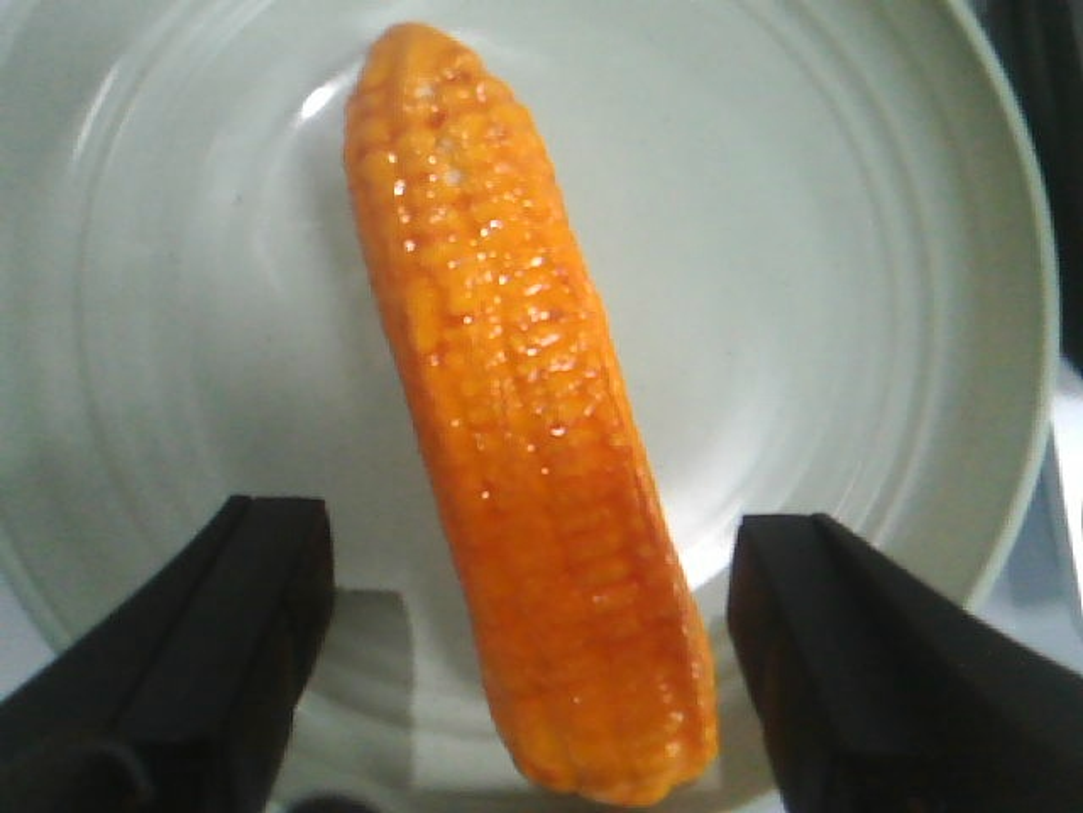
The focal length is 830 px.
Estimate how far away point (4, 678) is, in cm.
15.4
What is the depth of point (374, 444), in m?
0.162
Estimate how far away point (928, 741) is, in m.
0.073
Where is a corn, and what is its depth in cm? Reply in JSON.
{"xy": [516, 424], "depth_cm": 12.5}
